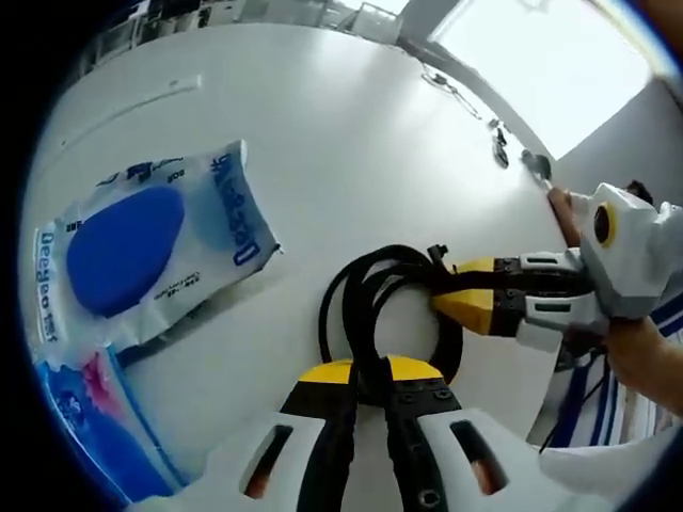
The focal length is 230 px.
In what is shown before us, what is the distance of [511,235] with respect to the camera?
0.977ft

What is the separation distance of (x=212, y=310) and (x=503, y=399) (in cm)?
25.8

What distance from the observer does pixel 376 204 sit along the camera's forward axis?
0.185 m

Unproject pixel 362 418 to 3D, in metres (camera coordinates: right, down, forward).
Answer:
(-0.001, 0.093, 0.112)

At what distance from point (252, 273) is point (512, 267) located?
175 mm

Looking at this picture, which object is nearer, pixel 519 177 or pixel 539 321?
pixel 539 321

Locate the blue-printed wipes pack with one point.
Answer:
(144,252)

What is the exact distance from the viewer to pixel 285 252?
0.134 meters

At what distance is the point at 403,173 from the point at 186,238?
205 mm

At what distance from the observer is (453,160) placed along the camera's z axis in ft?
0.984

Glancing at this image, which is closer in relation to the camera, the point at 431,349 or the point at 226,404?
the point at 226,404

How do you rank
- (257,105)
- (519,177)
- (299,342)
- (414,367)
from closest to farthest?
1. (414,367)
2. (299,342)
3. (257,105)
4. (519,177)

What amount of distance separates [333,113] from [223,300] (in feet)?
0.744

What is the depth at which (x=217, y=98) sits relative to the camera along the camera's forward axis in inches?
6.15

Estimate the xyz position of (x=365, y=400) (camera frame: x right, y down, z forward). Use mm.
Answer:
(1, 82, 118)

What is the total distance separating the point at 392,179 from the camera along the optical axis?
0.209 m

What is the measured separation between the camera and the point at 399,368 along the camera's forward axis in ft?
0.306

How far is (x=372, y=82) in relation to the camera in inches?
12.64
